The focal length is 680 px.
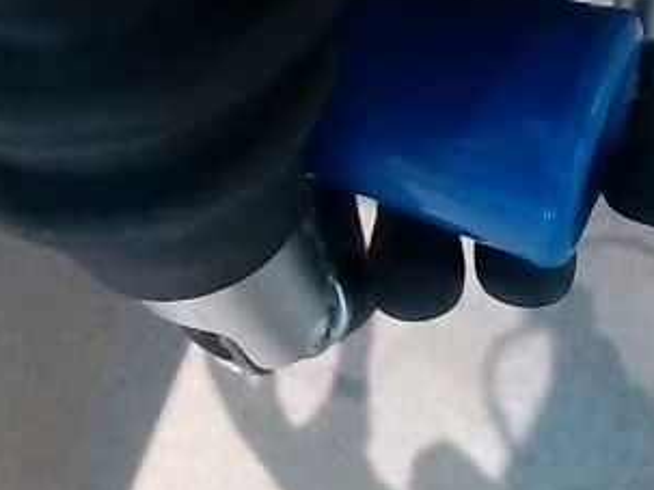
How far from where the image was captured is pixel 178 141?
61 millimetres

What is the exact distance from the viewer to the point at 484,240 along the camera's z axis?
0.302ft

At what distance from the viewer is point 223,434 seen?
0.42 metres

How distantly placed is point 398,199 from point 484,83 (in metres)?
0.02

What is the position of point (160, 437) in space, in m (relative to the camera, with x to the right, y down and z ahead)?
(-0.099, 0.118, 0.438)

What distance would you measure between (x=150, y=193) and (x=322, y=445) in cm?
35.3

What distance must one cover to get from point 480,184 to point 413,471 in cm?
32.4

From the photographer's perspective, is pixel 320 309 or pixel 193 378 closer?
pixel 320 309

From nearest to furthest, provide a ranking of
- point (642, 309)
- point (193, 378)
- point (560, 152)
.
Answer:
point (560, 152), point (642, 309), point (193, 378)

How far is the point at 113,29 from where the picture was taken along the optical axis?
0.05 m

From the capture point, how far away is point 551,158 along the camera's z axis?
0.264 feet

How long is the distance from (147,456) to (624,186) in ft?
1.30

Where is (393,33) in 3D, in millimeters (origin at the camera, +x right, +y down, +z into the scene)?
(9, -27, 89)

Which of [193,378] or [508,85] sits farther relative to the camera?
[193,378]

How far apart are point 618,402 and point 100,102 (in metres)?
0.36

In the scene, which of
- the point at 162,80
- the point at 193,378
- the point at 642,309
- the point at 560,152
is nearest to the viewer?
the point at 162,80

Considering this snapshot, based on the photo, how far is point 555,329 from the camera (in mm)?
367

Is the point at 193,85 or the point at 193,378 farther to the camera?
the point at 193,378

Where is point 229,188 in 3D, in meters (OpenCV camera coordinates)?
(-0.009, -0.005, 0.069)

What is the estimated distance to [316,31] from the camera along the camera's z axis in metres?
0.06

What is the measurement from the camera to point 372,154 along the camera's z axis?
8.7 cm

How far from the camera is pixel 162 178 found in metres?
0.06
